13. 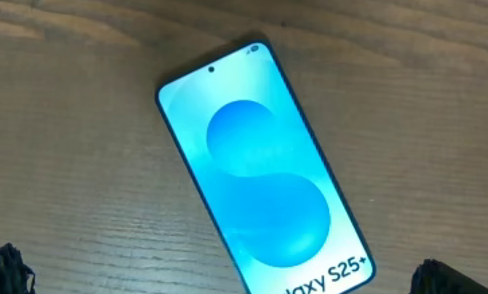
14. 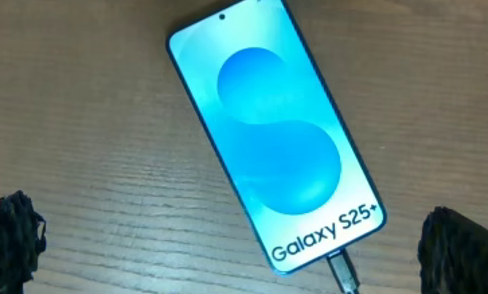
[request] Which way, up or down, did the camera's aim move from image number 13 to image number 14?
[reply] Down.
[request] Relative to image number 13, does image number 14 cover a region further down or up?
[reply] Down.
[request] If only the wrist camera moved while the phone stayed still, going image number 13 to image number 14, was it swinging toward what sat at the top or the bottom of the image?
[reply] The bottom.
